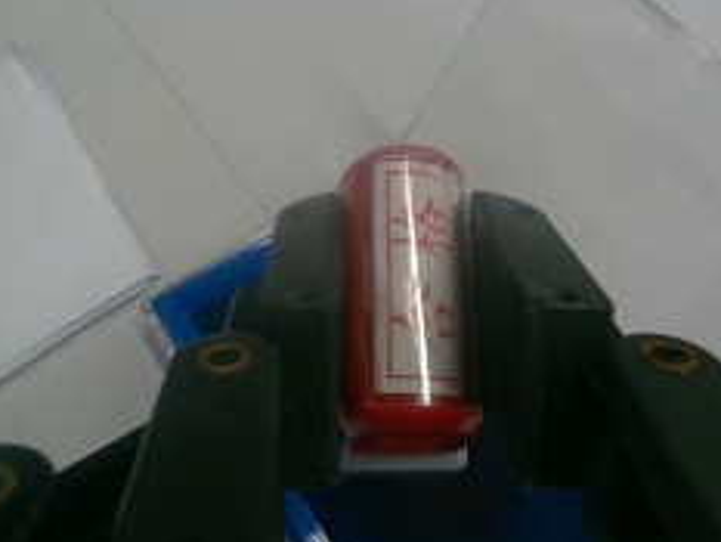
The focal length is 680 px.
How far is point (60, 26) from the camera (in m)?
0.25
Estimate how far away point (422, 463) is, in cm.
9.3
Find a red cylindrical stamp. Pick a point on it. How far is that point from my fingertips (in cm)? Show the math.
Where the fingertips would meet: at (398, 252), depth ≈ 11.2 cm
Red cylindrical stamp: at (406, 413), depth ≈ 8.5 cm
Ahead = object depth - fingertip depth = 8.5 - 11.2 = -2.7 cm
Right of the fingertips ≈ -0.1 cm
Down from the fingertips ≈ 1.9 cm
Distance = √(ahead² + right² + down²) = √((-2.7)² + (-0.1)² + 1.9²) = 3.3 cm
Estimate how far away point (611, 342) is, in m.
0.07
